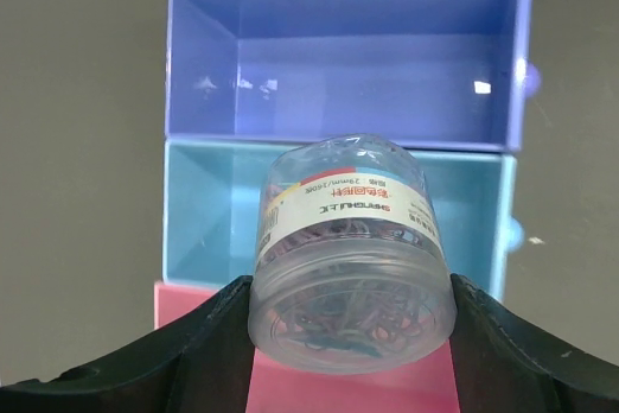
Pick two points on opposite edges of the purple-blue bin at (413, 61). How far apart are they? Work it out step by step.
Real size ≈ 16.4 cm
Edges: (168, 58), (525, 58)
Size in the image = 525 − 168 = 357 px
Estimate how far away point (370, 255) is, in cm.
11.7
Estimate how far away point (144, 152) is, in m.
0.315
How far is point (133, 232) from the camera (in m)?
0.324
